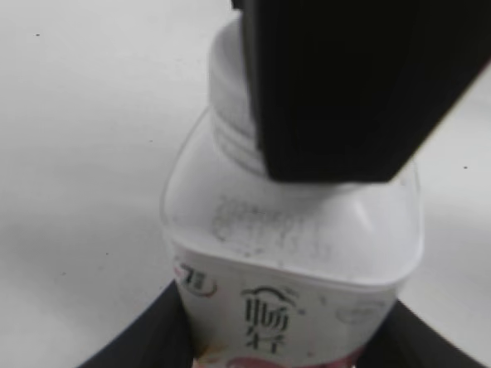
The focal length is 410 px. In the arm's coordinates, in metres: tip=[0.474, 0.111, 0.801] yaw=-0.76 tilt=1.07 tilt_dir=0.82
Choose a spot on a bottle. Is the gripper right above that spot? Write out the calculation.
Bottle: at (291, 274)
Spot straight below the gripper: (273, 344)
Error right in the picture: about 0.002 m
Error up in the picture: about -0.020 m (measured in the arm's xy plane; from this camera angle, the point appears above the landing spot)
Picture right, in the arm's axes = (cos(yaw), sin(yaw)) = (cos(-0.76), sin(-0.76)) = (0.725, -0.689)
Picture up, in the arm's axes = (-sin(yaw), cos(yaw)) = (0.689, 0.725)
Move = error right * picture right + error up * picture up = 0.002 * (0.725, -0.689) + (-0.020) * (0.689, 0.725) = (-0.012, -0.016) m
New position = tip + move = (0.474, 0.111) + (-0.012, -0.016) = (0.462, 0.095) m
Distance to move = sqrt((-0.012)^2 + (-0.016)^2) = 0.02000 m
Lined up (within 0.02 m)? 0.02000 >= 0.02, so no
